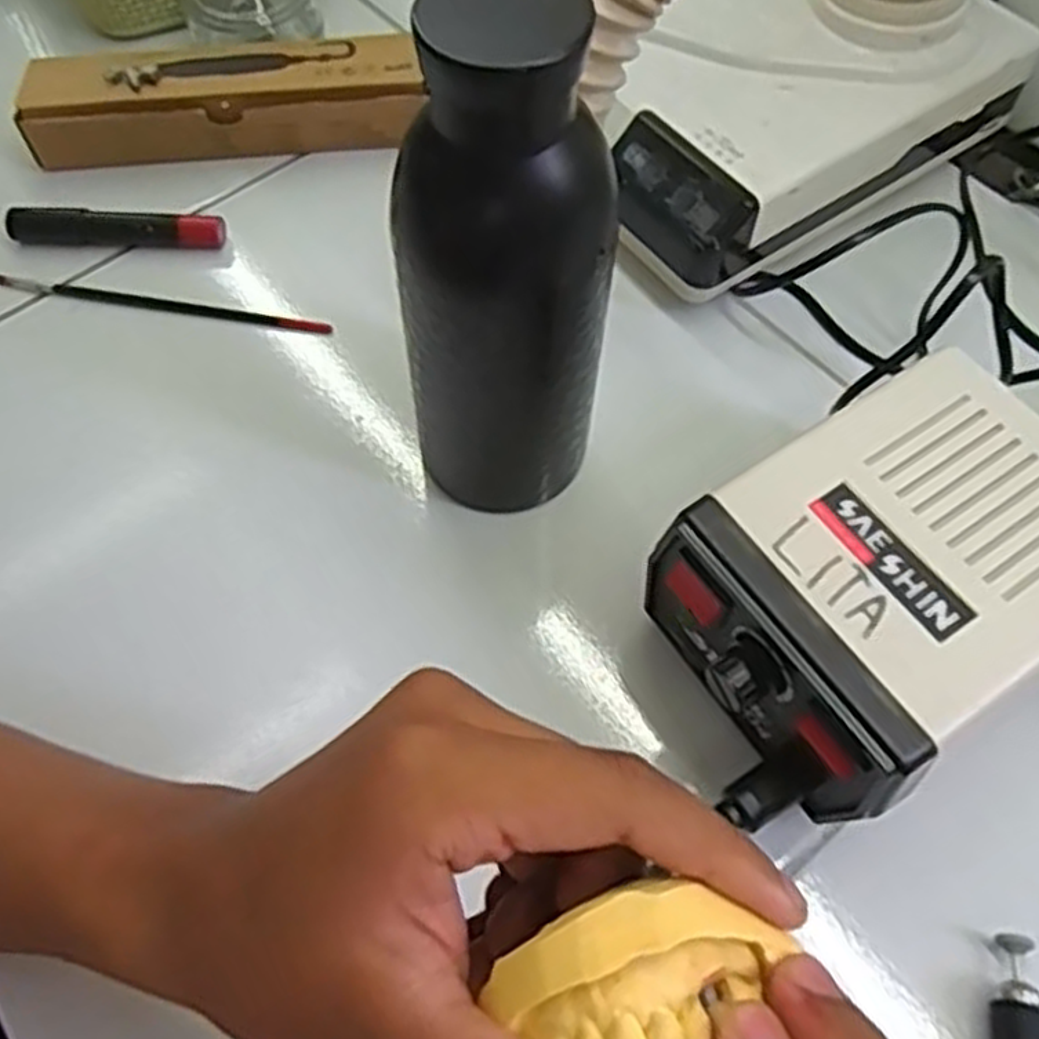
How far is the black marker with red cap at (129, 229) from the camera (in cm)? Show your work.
Edges: (4, 226), (226, 231)
True size ≈ 11.3 cm
Size in pixels = √((226 - 4)² + (231 - 226)²) = 222 px
Focal length ≈ 950 px
Depth = focal length × true size / size in pixels = 950 × 11.3 / 222 = 48.4 cm
